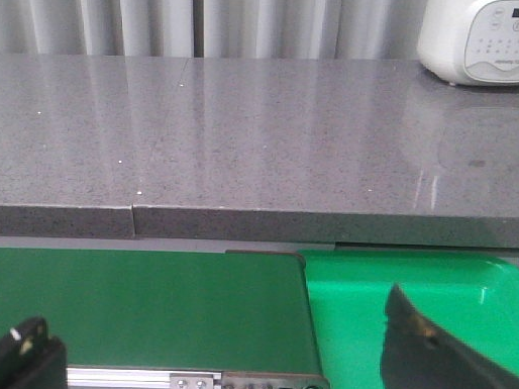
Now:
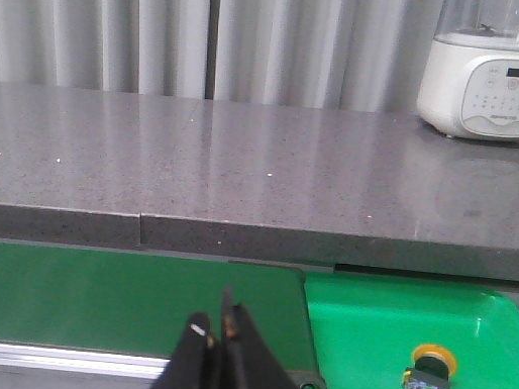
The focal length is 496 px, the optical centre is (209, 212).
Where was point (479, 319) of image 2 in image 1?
[484, 288]
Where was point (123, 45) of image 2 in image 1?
[104, 5]
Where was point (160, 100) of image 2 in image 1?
[147, 62]
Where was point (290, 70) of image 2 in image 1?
[282, 19]
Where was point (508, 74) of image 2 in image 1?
[514, 15]
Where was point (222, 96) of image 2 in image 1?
[212, 52]
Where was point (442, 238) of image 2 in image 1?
[446, 211]
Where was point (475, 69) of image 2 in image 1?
[478, 11]
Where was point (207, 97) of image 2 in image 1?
[197, 55]
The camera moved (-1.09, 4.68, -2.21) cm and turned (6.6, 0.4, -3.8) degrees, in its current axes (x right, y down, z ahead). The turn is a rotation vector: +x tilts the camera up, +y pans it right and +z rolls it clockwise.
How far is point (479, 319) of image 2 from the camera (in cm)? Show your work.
Same point in image 1: (484, 288)
Lens distortion: small
Without the rotation = (484, 288) rotated by (-6.6, -0.4, 3.8) degrees = (479, 366)
Shift in y = 366 - 319 = 47 px
Pixels from centre = 366 - 212 = 154 px
Depth = (focal length * move down - pixels from centre * move ahead) / shift = (496 * 4.68 - 154 * (-2.21)) / 47 = (2321.28 - (-340.34)) / 47 = 2661.62 / 47 = 56.6 cm
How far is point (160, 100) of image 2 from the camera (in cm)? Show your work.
Same point in image 1: (147, 62)
Lens distortion: small
Without the rotation = (147, 62) rotated by (-6.6, -0.4, 3.8) degrees = (153, 119)
Shift in y = 119 - 100 = 19 px
Pixels from centre = 119 - 212 = -93 px
Depth = (focal length * move down - pixels from centre * move ahead) / shift = (496 * 4.68 - (-93) * (-2.21)) / 19 = (2321.28 - 205.53) / 19 = 2115.75 / 19 = 111.4 cm
